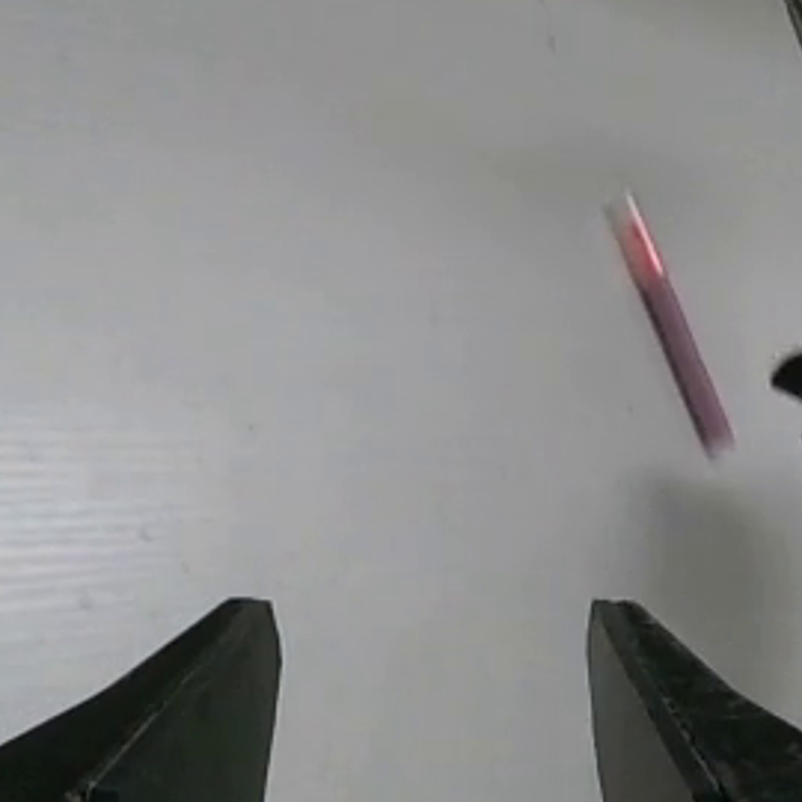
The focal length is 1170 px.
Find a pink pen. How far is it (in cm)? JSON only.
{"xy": [628, 224], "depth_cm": 50.4}
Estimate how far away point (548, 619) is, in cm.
39.8
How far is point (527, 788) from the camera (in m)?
0.368
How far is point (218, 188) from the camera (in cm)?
35.9
